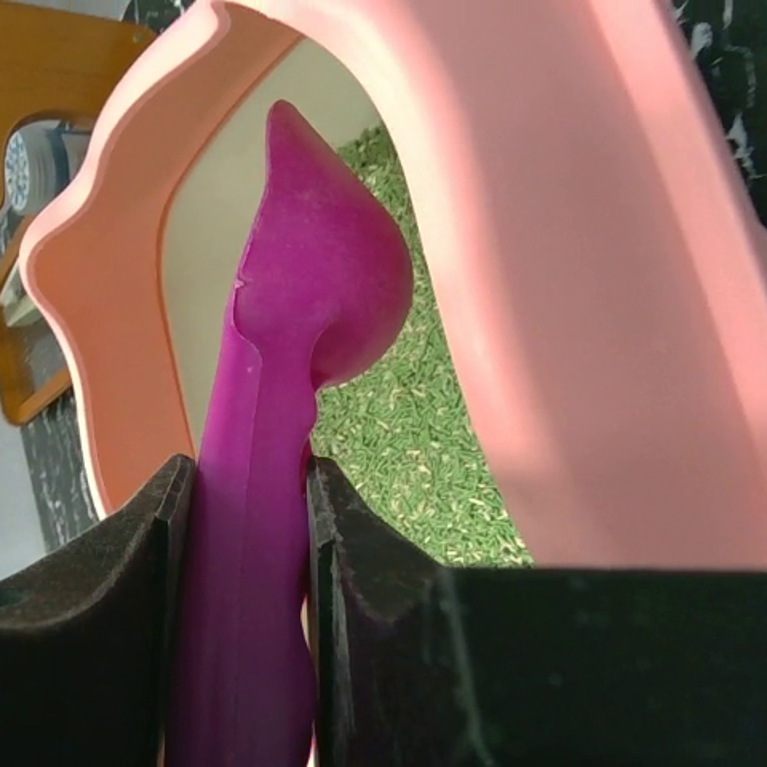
Input: To center the gripper on the scoop, go left or right?
Output: right
Input: Estimate how much forward motion is left before the fingertips draw even with the scoop. [centimeters]
Output: roughly 4.3 cm
